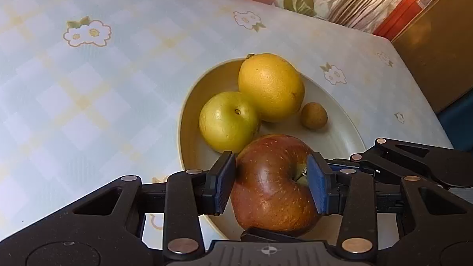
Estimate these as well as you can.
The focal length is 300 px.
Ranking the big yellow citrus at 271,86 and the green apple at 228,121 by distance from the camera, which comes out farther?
The big yellow citrus, it's more distant.
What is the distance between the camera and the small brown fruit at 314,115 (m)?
That's 0.268 meters.
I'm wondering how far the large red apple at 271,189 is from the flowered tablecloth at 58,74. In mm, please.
It comes to 170 millimeters.
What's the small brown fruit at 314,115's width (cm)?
About 2.7 centimeters across.
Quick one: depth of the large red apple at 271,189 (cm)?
It's roughly 12.9 centimeters from the lens.
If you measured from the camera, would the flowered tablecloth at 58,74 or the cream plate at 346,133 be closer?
The flowered tablecloth is nearer the lens.
